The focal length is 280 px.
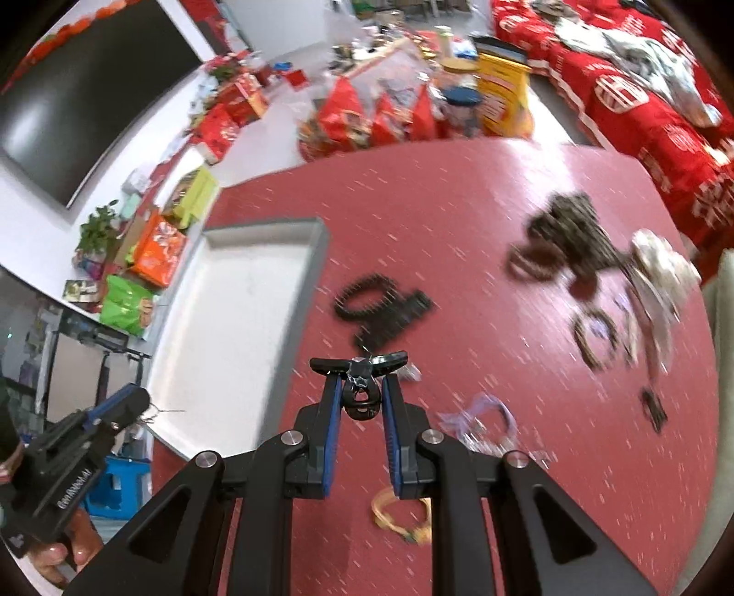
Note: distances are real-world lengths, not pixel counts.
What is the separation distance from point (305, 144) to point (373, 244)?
596 mm

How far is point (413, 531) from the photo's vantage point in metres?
0.18

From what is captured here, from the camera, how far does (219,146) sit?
1.67 metres

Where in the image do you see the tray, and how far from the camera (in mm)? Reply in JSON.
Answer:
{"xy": [193, 367], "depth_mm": 309}

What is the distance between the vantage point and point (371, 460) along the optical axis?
0.22m

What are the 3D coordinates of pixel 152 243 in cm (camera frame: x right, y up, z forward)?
(-109.4, 36.7, 116.9)

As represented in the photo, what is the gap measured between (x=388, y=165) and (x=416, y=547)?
0.44 m

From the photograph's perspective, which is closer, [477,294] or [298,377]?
[477,294]

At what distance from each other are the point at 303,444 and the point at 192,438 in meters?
0.30

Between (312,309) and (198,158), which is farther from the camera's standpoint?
(198,158)

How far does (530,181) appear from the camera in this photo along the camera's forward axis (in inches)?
10.91

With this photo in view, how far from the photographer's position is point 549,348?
0.686 ft

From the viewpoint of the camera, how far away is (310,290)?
0.964ft

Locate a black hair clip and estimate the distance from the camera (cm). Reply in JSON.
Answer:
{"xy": [363, 390], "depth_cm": 12.2}

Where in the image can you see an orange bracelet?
(404, 514)

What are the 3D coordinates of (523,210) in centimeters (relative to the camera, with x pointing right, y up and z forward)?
(18.6, 11.7, 26.6)

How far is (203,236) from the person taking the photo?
14.34 inches

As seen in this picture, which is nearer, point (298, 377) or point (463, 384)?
point (463, 384)

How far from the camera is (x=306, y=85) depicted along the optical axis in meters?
0.54

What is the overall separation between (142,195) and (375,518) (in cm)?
207.0

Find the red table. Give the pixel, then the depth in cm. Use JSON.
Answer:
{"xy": [436, 216], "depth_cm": 29.5}
